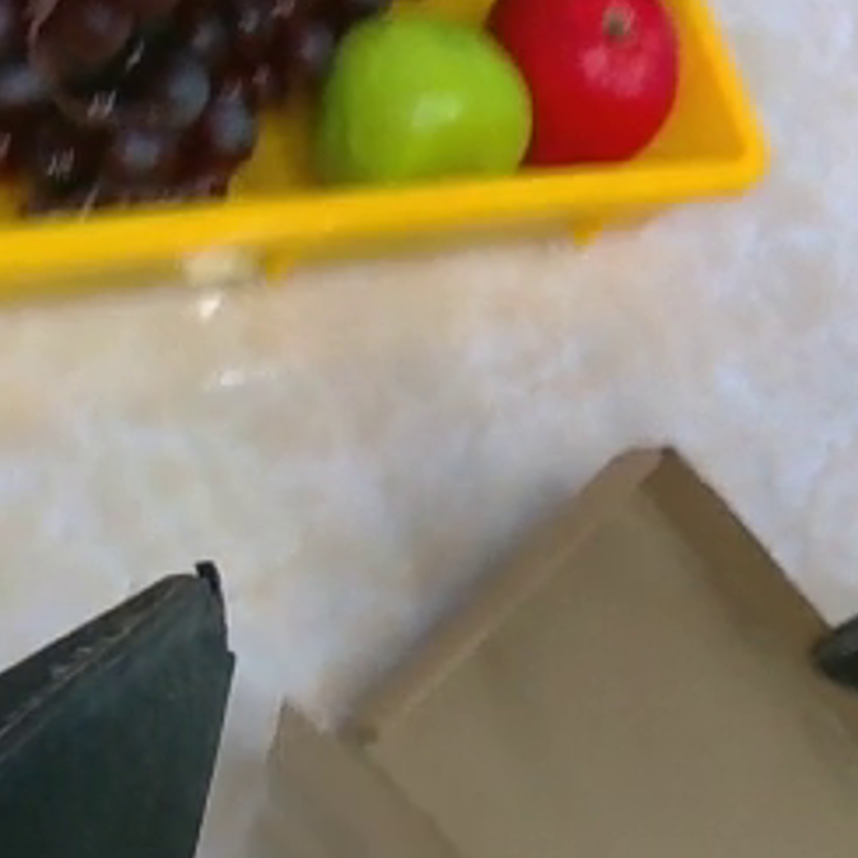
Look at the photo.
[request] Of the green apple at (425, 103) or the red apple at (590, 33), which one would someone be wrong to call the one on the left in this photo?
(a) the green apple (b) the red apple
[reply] b
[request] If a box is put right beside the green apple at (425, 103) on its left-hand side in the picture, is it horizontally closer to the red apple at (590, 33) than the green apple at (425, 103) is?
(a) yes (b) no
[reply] b
